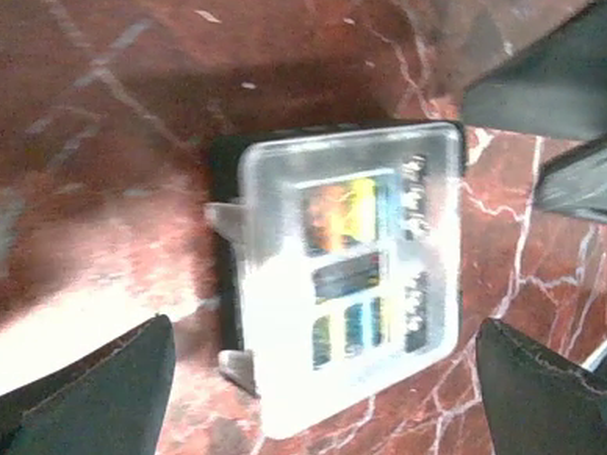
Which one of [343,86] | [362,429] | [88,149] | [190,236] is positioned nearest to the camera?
[88,149]

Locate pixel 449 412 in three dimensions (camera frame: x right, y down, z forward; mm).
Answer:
(72, 91, 296)

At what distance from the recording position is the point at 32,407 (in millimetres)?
90

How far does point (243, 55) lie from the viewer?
0.618 feet

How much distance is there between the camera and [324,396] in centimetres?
18.2

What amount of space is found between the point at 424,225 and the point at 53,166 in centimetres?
11.2

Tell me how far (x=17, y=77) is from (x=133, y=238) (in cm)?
5.1

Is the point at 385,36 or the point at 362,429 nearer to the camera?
the point at 385,36

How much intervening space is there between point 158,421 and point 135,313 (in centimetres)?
4.9

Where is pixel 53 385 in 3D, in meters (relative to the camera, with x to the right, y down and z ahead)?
(-0.040, 0.026, 0.099)

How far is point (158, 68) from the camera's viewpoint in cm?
17.2

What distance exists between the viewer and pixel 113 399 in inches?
4.24

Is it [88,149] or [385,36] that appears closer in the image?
[88,149]

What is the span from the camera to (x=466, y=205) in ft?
0.912

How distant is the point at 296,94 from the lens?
20.4 centimetres

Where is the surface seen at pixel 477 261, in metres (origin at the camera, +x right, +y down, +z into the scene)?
(0.084, 0.017, 0.291)

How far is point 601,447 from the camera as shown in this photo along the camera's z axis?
0.258 feet

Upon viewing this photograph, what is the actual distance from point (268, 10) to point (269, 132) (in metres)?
0.039

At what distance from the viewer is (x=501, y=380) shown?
0.124 metres

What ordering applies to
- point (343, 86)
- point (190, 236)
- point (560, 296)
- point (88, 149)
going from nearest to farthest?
point (88, 149) → point (190, 236) → point (343, 86) → point (560, 296)

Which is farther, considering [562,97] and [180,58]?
[562,97]

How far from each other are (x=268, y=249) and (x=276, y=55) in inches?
2.72
